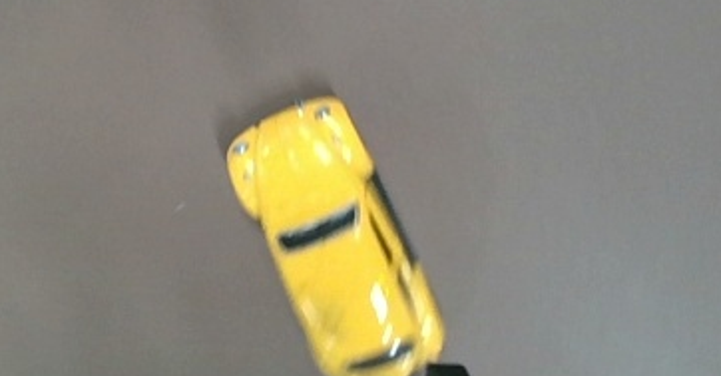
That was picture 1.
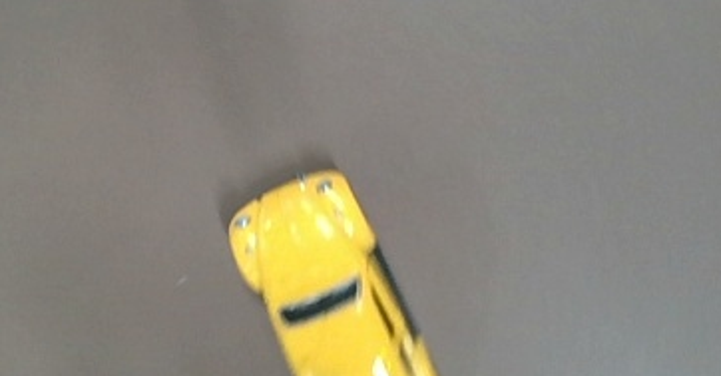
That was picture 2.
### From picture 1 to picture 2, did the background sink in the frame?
Yes.

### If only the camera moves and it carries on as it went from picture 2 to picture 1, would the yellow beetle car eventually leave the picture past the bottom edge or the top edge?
The top edge.

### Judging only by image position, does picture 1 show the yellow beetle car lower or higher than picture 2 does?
Higher.

